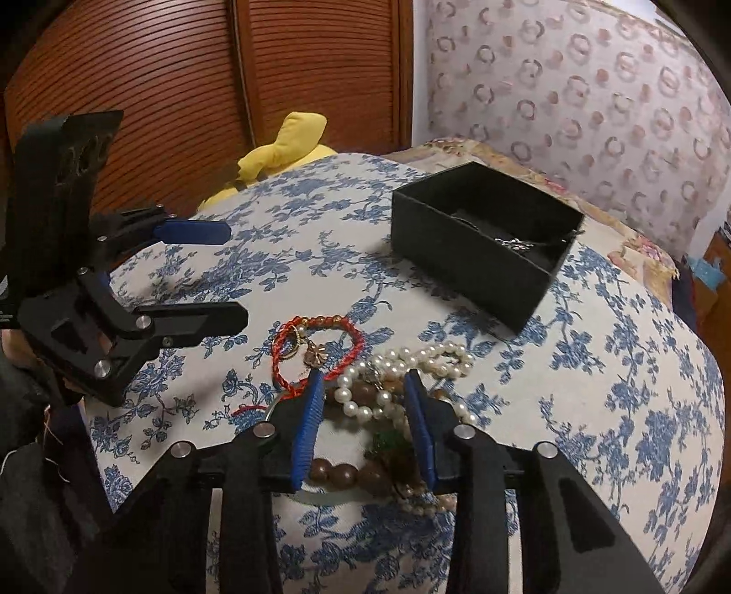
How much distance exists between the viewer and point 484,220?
26.8 cm

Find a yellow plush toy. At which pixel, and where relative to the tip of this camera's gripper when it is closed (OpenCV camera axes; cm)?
(283,151), offset (-17.9, -38.5, 40.9)

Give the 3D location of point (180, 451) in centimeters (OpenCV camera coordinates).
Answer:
(-5.6, 4.3, 6.4)

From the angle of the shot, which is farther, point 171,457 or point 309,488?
point 309,488

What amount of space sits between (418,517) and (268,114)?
95.5cm

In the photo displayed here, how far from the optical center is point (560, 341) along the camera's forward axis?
0.169 m

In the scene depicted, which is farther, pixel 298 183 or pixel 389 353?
pixel 298 183

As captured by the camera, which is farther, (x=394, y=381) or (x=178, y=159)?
(x=178, y=159)

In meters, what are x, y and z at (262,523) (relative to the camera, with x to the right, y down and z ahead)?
(-0.024, 0.051, 0.049)

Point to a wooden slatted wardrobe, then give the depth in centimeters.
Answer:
(206, 92), 51.8 centimeters

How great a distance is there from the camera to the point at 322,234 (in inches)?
10.17

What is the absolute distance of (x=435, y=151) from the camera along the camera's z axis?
1084mm

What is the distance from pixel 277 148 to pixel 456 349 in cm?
57.6

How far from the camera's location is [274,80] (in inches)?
24.05

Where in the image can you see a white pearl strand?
(344, 395)

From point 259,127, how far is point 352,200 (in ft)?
2.129

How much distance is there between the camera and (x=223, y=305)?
0.114 metres

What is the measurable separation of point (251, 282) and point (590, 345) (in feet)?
0.908

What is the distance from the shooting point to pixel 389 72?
0.892 m

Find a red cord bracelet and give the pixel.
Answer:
(315, 352)

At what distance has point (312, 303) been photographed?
0.201 meters

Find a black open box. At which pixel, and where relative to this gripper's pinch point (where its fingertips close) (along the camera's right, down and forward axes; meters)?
[480,242], offset (0.071, -0.077, 0.031)
